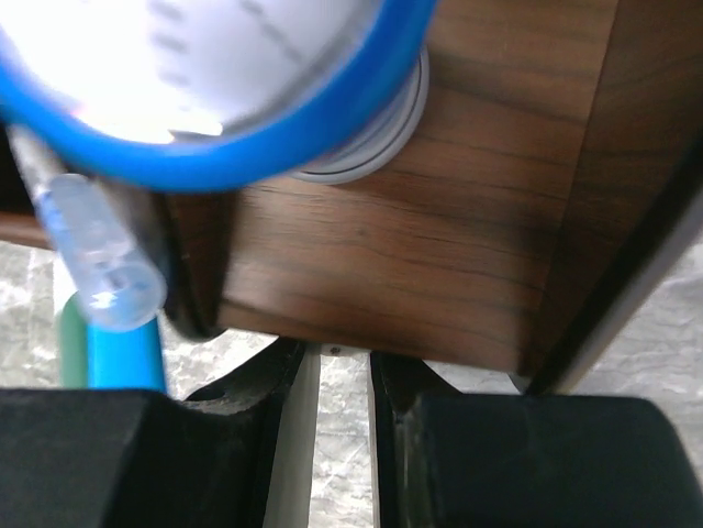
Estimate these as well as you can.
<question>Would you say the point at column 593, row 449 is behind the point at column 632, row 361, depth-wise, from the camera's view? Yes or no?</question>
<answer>no</answer>
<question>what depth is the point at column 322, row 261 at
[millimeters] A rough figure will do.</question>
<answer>about 89 mm</answer>
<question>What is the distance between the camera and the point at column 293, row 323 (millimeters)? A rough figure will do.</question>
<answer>about 93 mm</answer>
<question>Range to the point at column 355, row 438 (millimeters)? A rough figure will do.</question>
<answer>about 197 mm</answer>
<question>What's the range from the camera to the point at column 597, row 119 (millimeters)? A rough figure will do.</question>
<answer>about 74 mm</answer>
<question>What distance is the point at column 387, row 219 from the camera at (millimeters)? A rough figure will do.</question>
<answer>about 87 mm</answer>
